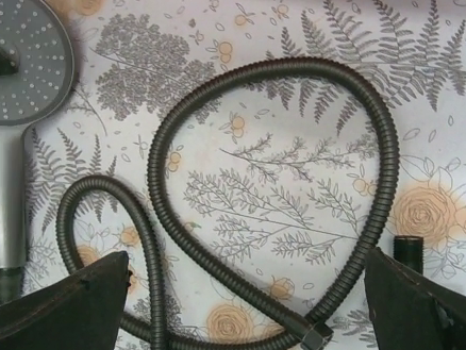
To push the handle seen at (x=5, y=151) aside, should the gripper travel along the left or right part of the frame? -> left
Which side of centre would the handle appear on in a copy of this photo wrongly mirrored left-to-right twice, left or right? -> left
